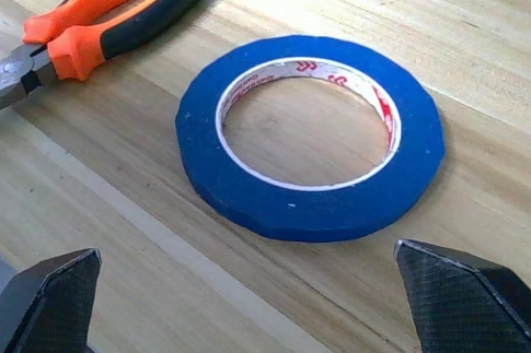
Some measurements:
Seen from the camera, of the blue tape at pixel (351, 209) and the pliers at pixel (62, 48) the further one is the pliers.
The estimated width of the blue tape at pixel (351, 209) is 12.0 cm.
